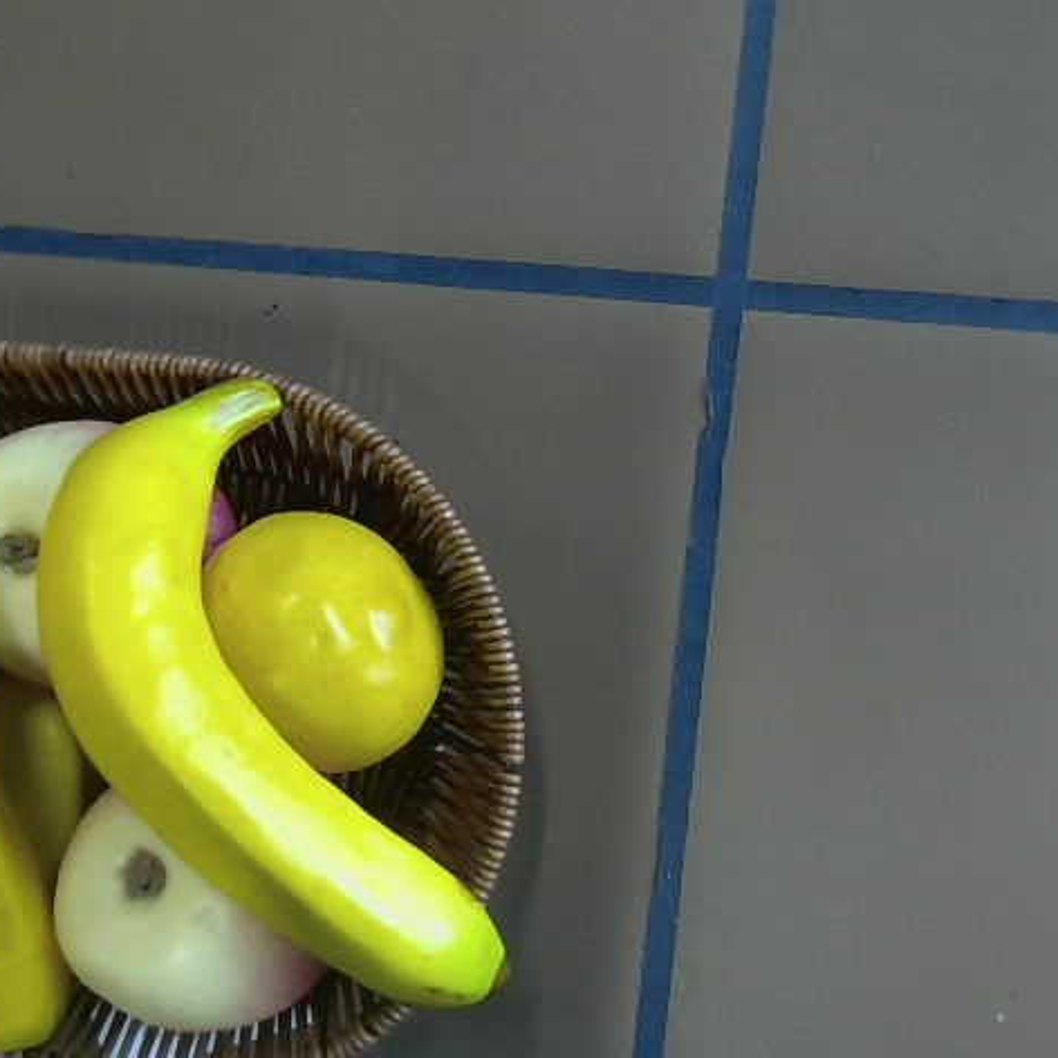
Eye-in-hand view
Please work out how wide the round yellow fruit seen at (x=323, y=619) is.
56 mm
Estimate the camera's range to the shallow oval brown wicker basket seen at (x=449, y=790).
333 mm
